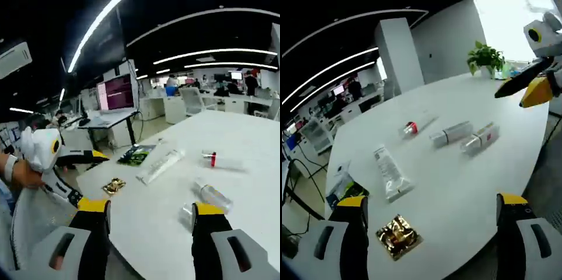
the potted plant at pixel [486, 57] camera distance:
82 cm.
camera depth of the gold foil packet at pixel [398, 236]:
15 cm.
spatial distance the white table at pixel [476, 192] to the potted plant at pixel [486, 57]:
115 cm.
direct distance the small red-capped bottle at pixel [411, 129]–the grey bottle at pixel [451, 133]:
14 cm.
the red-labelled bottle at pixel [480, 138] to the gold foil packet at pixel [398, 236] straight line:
25 cm.
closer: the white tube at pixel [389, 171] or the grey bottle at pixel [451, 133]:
The white tube.
